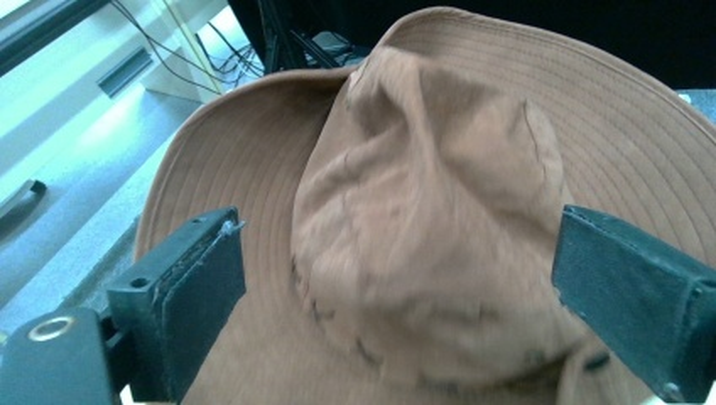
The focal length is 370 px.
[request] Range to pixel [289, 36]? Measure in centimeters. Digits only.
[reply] 133.4
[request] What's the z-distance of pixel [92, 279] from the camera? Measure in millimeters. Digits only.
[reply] 1232
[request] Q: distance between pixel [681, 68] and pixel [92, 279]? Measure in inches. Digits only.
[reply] 76.0
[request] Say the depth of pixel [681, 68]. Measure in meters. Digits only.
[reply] 1.021
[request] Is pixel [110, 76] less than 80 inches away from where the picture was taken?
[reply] yes
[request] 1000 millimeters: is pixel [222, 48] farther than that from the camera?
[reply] yes
